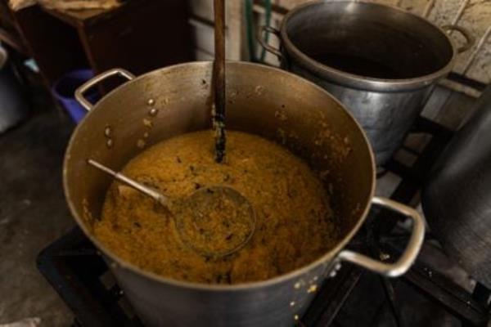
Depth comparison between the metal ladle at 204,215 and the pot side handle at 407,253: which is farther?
metal ladle
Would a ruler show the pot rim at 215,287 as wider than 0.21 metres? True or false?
true
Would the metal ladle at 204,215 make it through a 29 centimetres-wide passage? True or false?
true
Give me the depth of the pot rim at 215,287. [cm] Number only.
62.5
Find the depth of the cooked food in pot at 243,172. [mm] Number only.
1059
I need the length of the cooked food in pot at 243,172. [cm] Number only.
48.5
